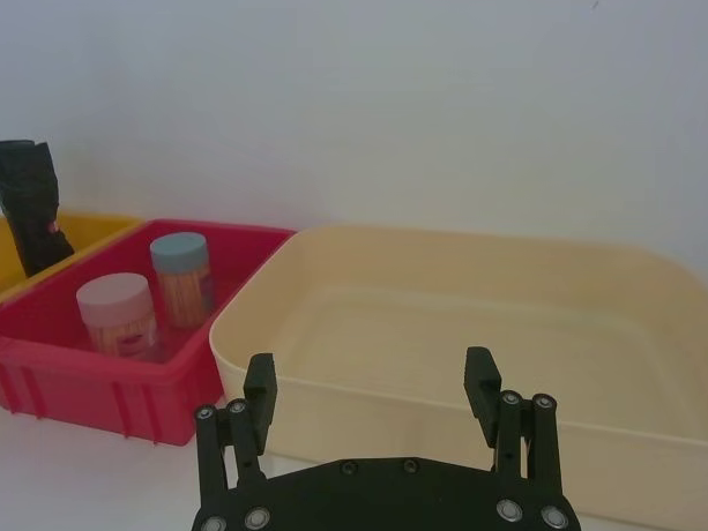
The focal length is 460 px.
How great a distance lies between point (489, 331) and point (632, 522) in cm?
19.8

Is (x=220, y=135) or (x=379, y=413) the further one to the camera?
(x=220, y=135)

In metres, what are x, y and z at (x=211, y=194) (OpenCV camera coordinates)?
(-0.158, -0.079, 0.503)

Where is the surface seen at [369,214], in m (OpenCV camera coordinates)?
(0.016, -0.054, 0.477)

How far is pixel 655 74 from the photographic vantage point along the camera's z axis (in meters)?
0.377

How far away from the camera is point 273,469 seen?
0.290 m

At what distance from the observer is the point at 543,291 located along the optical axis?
1.509ft

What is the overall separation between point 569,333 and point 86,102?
55.6 cm

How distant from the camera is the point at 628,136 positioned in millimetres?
401

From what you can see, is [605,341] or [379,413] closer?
[379,413]

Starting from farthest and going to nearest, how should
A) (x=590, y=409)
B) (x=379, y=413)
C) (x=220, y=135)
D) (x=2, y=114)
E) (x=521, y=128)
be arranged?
(x=2, y=114) > (x=220, y=135) > (x=521, y=128) > (x=590, y=409) > (x=379, y=413)

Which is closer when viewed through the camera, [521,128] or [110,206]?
[521,128]

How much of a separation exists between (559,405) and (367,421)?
0.591 ft

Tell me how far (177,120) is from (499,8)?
32.9cm

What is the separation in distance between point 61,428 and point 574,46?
50.1 centimetres

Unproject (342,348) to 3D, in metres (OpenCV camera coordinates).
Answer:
(-0.011, 0.075, 0.415)

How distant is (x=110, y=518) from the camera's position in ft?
0.866

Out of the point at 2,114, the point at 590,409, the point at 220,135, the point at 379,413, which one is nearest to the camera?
the point at 379,413

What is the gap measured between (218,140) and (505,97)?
0.286 m

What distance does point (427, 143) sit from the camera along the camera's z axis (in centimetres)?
43.6

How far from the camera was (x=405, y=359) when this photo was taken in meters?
0.400

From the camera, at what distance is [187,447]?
12.24 inches

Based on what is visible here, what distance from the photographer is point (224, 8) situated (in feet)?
1.382
